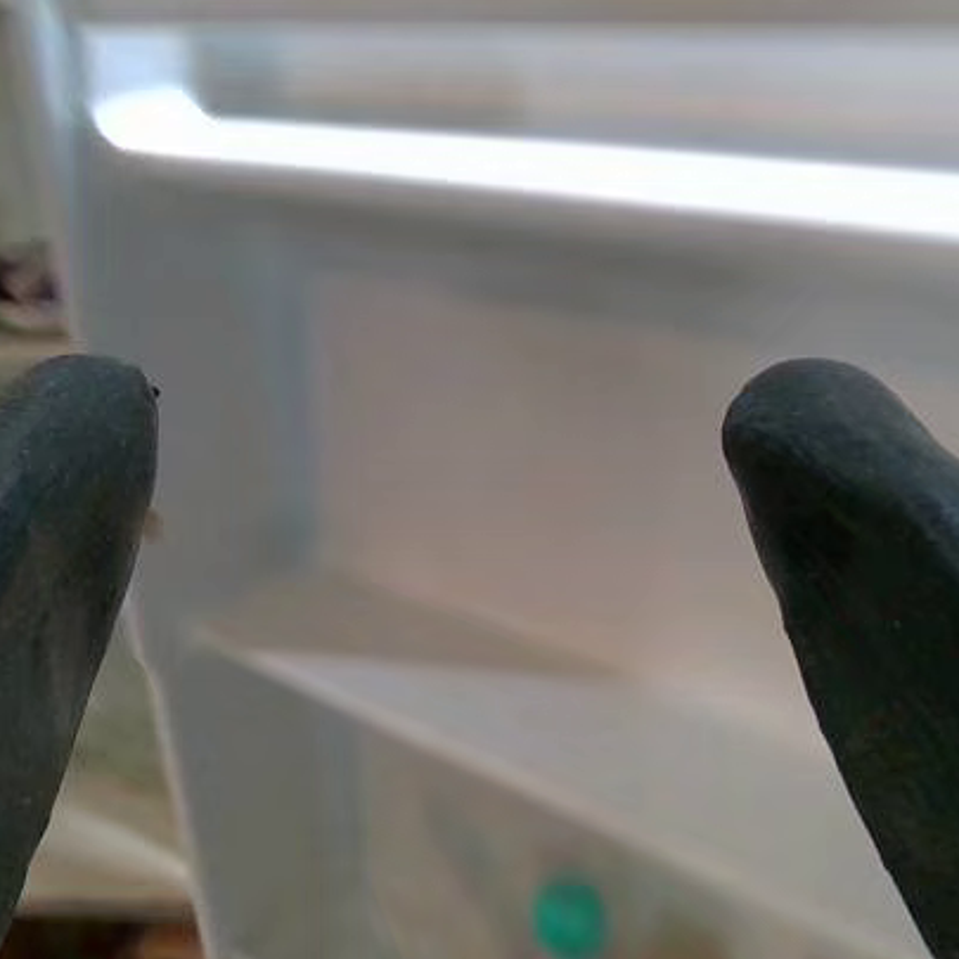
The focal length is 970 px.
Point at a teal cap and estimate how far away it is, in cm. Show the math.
Location: (567, 912)
Edges: (531, 917), (604, 917)
Size in the image = 604 - 531 = 73 px
Physical size ≈ 3.2 cm
Distance from the camera = focal length · physical size / size in the image = 970 · 3.2 / 73 = 42.5 cm
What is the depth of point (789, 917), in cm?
27.2
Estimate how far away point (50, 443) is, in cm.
7.9
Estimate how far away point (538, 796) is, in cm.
32.1
